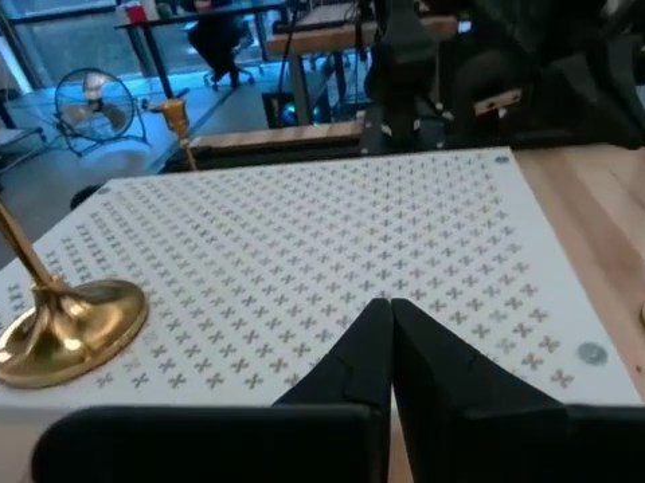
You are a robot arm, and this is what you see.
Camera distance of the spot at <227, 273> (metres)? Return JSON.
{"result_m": 0.25}
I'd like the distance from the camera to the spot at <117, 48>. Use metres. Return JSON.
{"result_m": 4.30}
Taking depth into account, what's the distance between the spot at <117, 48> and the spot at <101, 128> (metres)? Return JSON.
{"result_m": 1.02}
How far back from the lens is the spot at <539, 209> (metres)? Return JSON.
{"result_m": 0.25}
